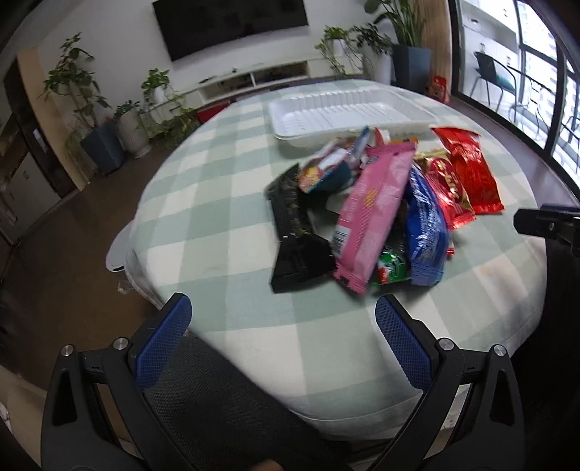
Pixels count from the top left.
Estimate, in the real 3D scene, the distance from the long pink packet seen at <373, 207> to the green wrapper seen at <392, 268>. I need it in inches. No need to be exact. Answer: 2 inches
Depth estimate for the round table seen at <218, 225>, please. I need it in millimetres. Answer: 237 millimetres
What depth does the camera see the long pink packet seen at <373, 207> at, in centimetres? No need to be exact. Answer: 15 centimetres
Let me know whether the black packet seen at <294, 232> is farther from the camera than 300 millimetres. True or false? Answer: false
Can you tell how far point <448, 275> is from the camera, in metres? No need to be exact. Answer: 0.14 metres
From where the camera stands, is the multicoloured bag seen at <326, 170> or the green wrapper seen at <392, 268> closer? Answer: the green wrapper
